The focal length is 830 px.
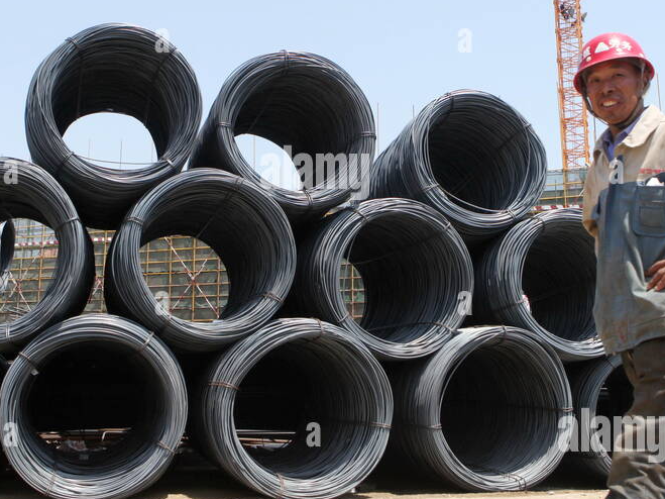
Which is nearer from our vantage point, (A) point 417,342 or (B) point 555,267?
(A) point 417,342

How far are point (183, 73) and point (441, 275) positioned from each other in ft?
9.27

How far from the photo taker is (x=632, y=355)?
8.85 feet

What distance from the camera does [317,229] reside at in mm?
7196

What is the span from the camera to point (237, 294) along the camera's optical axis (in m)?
8.21

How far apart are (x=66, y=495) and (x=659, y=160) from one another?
190 inches

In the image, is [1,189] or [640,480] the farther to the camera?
[1,189]

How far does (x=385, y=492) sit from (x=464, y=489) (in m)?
0.64

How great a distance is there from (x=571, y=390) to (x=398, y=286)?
1.97 m

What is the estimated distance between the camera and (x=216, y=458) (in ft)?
21.2

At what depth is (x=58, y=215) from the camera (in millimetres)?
6458

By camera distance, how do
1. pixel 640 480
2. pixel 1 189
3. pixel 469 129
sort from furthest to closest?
pixel 469 129 → pixel 1 189 → pixel 640 480

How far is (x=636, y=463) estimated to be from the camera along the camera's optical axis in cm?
248

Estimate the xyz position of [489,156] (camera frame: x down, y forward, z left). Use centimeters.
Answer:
(-92, 820, -155)

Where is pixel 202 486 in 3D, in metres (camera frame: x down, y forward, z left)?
(1.96, 6.96, 1.08)

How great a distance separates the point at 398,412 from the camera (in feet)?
23.8

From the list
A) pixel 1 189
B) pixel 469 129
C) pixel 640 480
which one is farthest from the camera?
pixel 469 129

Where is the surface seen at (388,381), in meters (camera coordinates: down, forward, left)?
(1.05, 6.68, -0.44)

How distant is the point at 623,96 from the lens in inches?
112

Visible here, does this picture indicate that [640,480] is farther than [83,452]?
No

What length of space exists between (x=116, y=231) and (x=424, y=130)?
2816 mm

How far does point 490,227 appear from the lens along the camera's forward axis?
7416mm

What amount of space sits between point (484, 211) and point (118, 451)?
4.26 meters
